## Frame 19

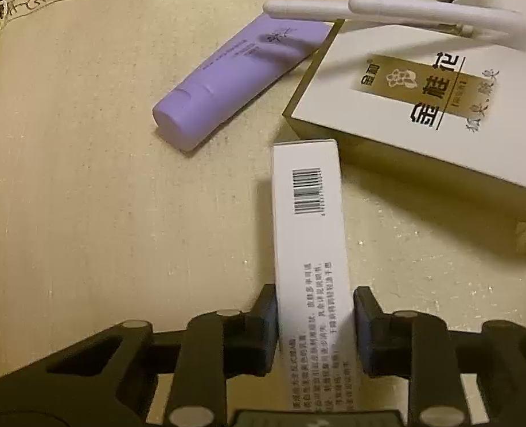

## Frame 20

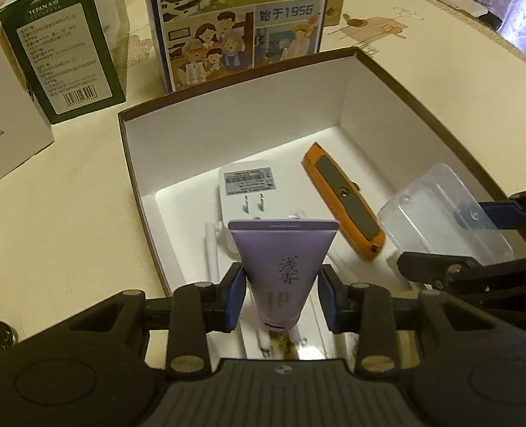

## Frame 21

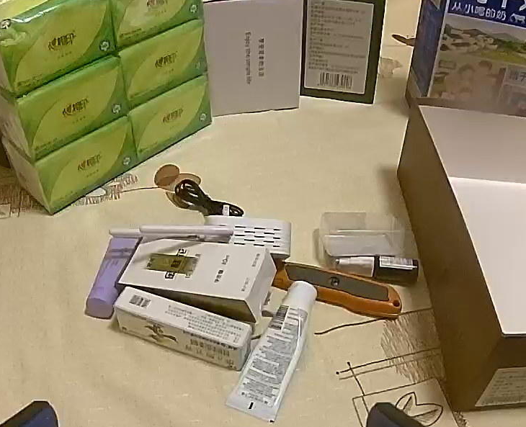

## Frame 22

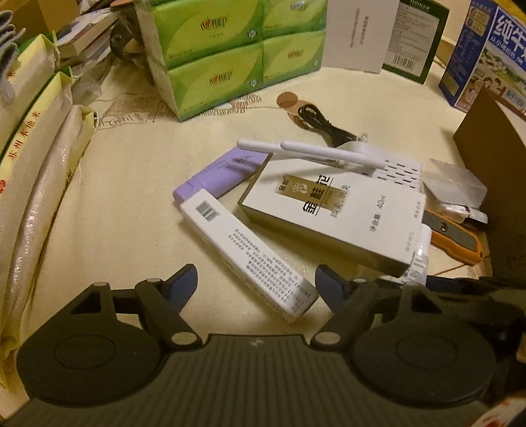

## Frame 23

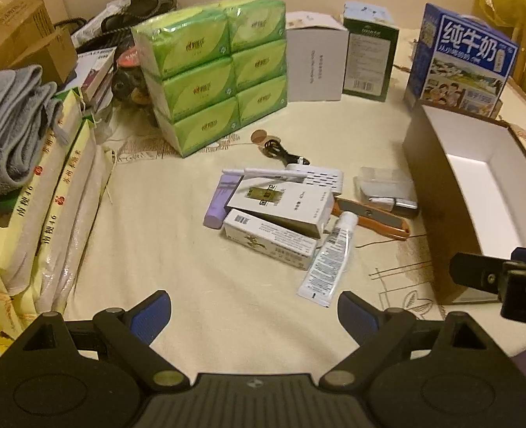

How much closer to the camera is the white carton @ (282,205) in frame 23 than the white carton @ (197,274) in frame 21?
9.7 cm
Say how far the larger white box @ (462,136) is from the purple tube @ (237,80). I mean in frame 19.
11.4 cm
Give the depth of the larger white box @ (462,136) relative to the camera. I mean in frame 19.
13.9 cm
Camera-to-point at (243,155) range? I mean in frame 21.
70.6 cm
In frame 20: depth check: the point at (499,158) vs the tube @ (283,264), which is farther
the point at (499,158)
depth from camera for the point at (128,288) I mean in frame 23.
37.2 cm
